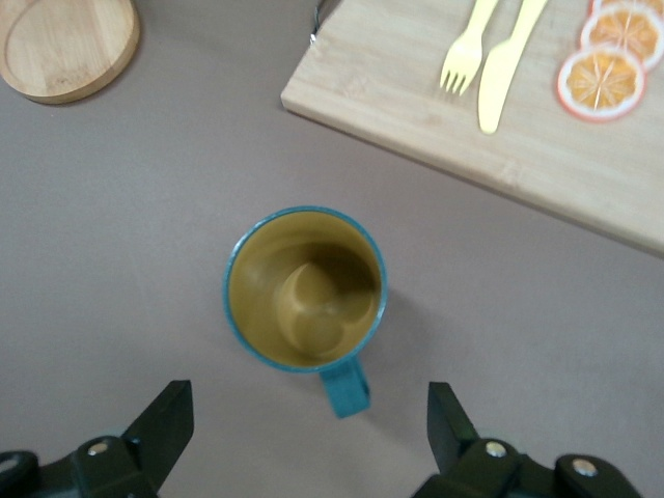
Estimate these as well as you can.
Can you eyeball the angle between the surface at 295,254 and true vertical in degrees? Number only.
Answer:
0
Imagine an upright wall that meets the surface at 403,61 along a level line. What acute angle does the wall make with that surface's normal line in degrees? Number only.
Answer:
1
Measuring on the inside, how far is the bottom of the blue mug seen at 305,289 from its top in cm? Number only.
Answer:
9.6
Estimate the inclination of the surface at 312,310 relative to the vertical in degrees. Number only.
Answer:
88
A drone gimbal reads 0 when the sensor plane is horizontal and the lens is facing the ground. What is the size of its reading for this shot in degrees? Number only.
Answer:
17
